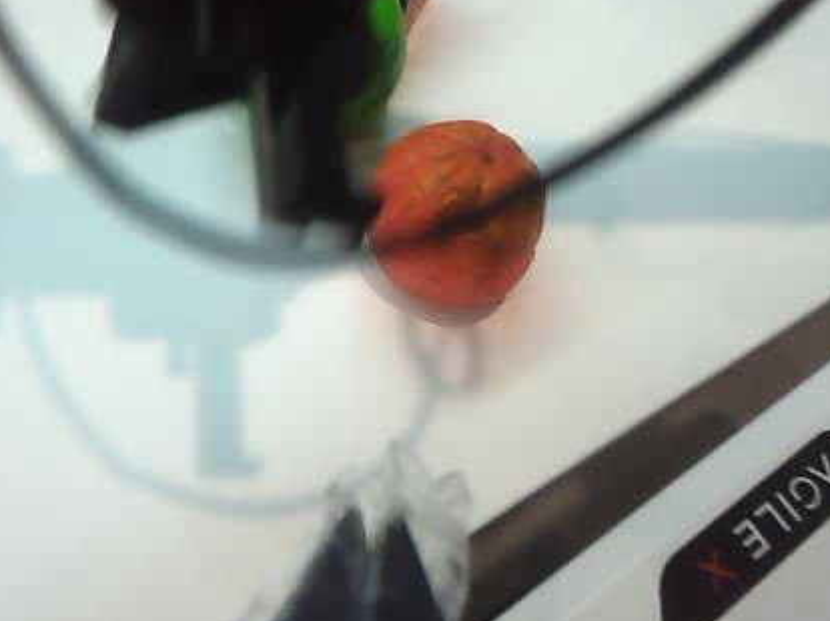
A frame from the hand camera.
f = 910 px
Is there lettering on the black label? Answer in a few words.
Yes, there is.
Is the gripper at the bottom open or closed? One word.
Closed
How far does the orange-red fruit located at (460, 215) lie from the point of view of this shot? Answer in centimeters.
33.2
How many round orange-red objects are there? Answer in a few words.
Just one
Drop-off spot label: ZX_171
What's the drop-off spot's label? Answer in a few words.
ZX_171
